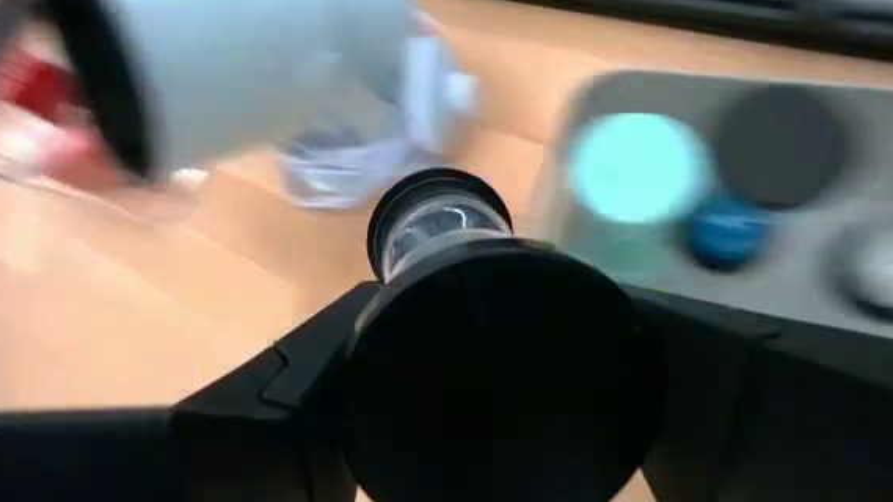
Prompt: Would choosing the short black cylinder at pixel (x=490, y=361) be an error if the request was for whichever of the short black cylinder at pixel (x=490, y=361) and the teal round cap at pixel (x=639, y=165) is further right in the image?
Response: yes

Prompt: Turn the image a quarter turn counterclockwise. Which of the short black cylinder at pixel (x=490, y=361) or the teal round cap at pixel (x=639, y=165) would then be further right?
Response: the short black cylinder

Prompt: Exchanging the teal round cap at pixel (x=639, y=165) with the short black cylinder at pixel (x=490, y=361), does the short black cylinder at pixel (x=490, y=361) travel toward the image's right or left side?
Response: right

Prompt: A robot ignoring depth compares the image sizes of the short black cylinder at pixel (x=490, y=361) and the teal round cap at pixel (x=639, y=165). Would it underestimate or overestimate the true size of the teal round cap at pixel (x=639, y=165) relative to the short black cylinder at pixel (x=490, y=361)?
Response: underestimate

